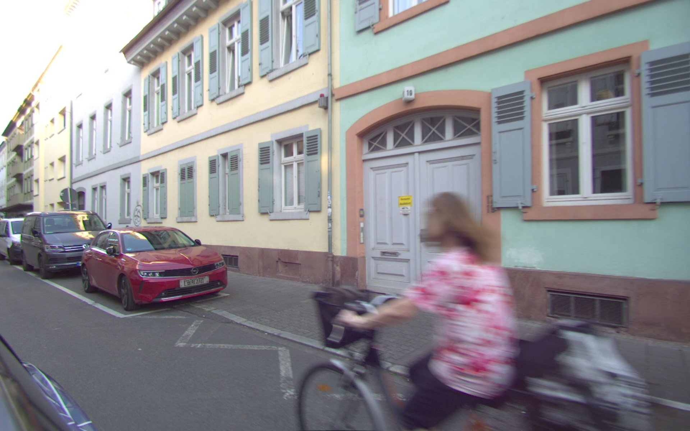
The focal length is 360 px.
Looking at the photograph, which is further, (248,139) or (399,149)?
(248,139)

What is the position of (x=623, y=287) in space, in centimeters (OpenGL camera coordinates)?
(343, -86, -432)

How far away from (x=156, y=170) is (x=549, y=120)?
1333 cm

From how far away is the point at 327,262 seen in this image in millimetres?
7656

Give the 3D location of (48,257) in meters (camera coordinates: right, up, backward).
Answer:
(-8.17, -1.19, -10.06)

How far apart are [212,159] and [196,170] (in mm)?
1152

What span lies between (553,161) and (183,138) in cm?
1124

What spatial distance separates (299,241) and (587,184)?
5.55 metres

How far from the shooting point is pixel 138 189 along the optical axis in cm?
1509

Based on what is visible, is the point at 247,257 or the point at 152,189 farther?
the point at 152,189

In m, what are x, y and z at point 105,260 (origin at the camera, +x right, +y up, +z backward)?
(-4.58, -0.89, -7.01)

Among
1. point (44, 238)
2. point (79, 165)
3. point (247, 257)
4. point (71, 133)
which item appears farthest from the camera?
point (71, 133)

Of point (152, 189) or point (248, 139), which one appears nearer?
point (248, 139)

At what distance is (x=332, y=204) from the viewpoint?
7581 millimetres

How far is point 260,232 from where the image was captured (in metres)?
9.31

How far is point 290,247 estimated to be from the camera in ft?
28.0

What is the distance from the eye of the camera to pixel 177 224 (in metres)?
12.6

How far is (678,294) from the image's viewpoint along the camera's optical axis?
402cm

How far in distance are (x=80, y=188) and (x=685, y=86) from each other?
25.8 m

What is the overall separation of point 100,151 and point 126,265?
51.3 feet

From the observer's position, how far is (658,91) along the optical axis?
4.15 meters

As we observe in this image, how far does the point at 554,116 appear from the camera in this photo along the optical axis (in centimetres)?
500

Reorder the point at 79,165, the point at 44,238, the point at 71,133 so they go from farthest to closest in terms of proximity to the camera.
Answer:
1. the point at 71,133
2. the point at 79,165
3. the point at 44,238
